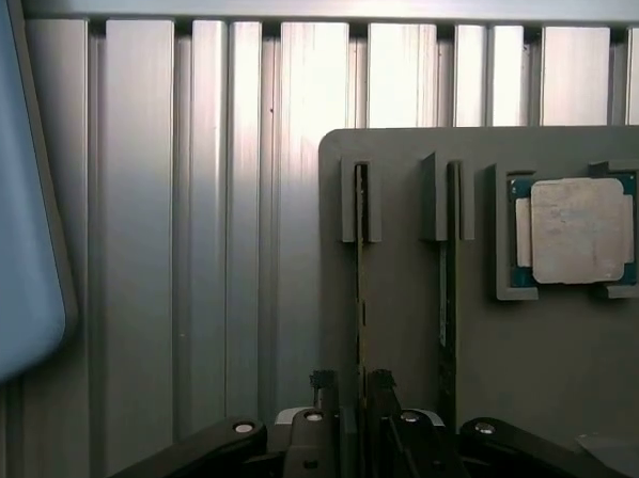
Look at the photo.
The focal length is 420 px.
Query: need distance the grey holder located at [407, 303] to the processor located at [576, 229]
Give it in cm. Just the number.
Result: 7.6
Query: The processor located at [576, 229] closer than 30 centimetres to the lens? Return a boolean.
Result: True
Query: Judging from the image, how far is the slatted table located at [197, 248] from the spot at [442, 235]? Give it in cm. Just the number.
Result: 10.9
Query: For the log: distance between the spot at [204, 241] and the spot at [52, 381]? Give it in cm. Just the number.
Result: 9.7
Query: Looking at this photo, what's the depth of the slatted table located at [197, 248]? Give it in cm. Just the number.
Result: 19.4
